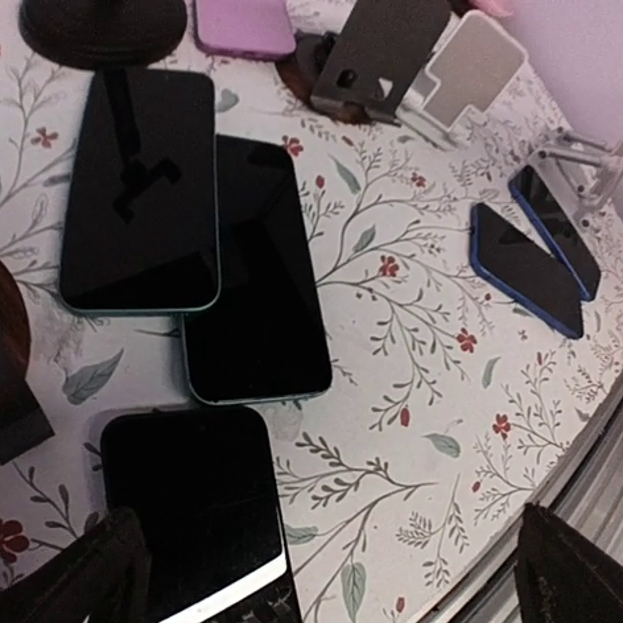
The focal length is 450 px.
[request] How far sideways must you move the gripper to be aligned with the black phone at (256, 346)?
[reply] Maybe 3.3 cm left.
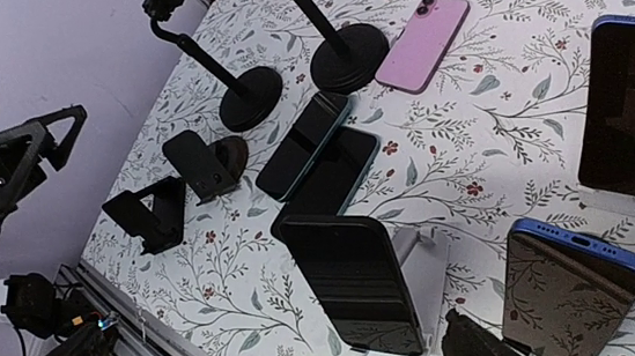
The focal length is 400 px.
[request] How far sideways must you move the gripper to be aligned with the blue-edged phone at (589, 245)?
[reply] Maybe 12.9 cm right.
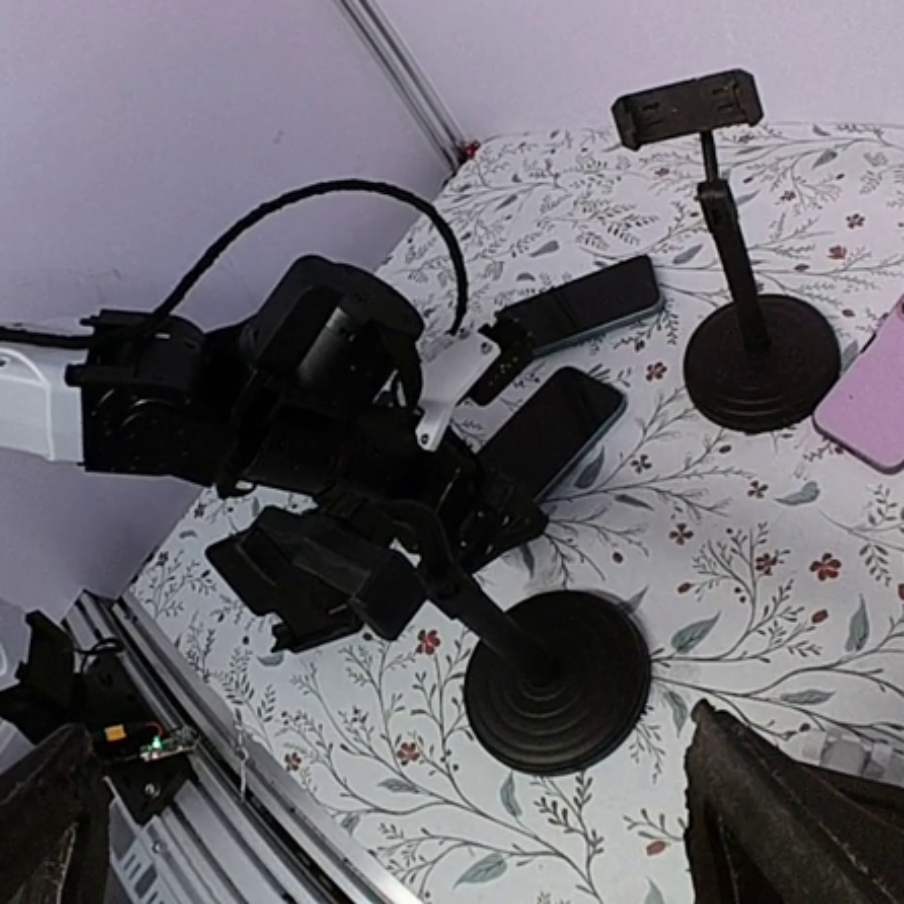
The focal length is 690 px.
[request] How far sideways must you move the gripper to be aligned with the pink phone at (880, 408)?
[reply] Maybe 29.9 cm right.
